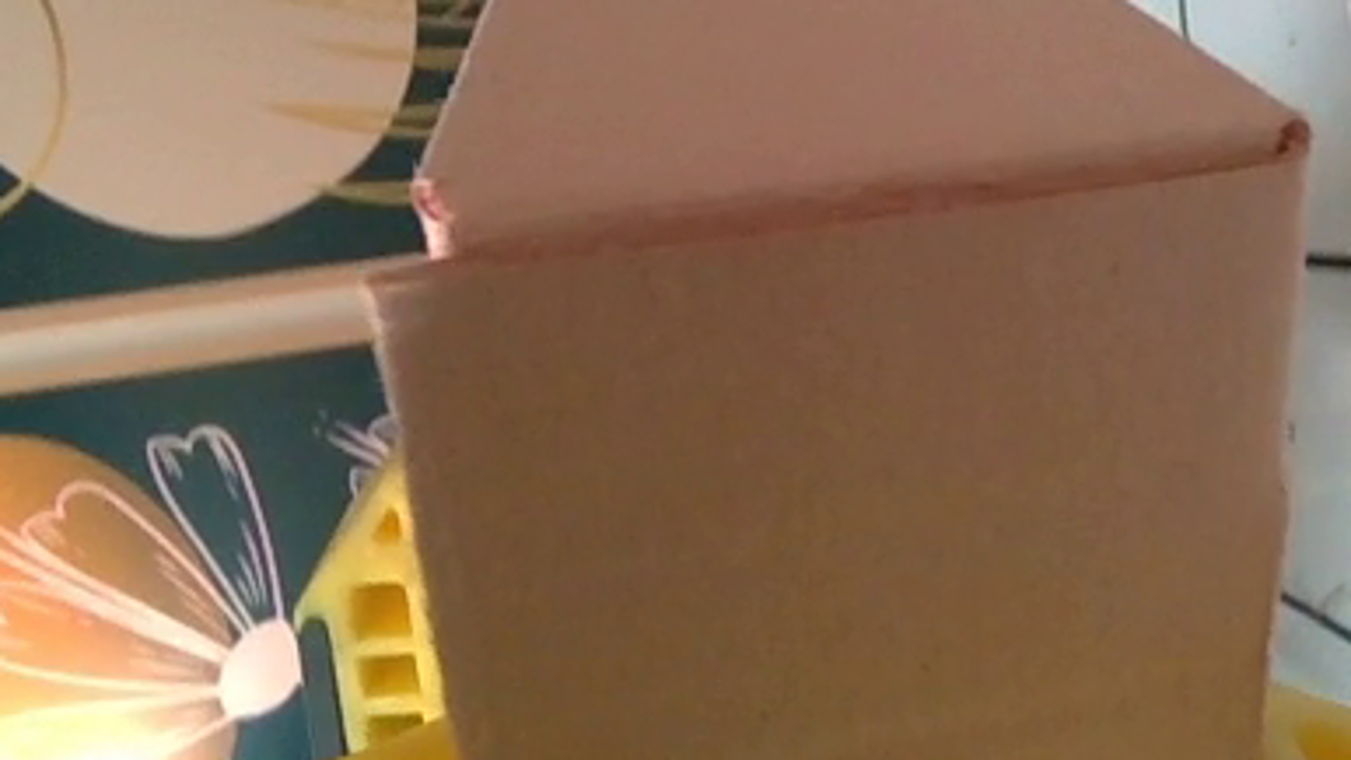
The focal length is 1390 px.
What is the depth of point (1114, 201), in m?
0.06
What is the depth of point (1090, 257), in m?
0.06
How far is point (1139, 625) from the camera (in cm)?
6.9
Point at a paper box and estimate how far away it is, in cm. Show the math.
Location: (834, 358)
Edge pixels: (407, 450), (1282, 450)
Span in pixels = 1282 - 407 = 875 px
Real span: about 4.1 cm
Distance from the camera = focal length * real span / span in pixels = 1390 * 4.1 / 875 = 6.5 cm
